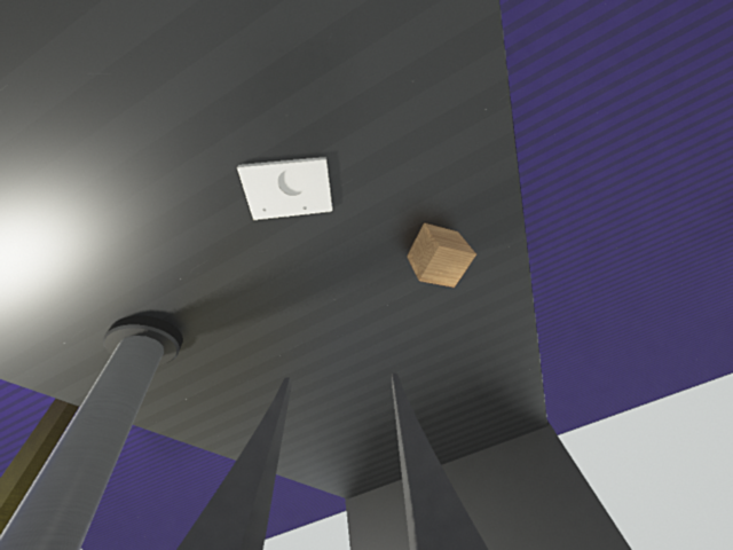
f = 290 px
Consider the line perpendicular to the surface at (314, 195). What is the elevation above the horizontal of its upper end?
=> 90°
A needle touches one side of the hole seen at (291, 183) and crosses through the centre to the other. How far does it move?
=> 2.9 centimeters
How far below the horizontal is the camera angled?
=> 50°
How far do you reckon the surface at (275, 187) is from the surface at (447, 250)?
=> 20.7 centimeters
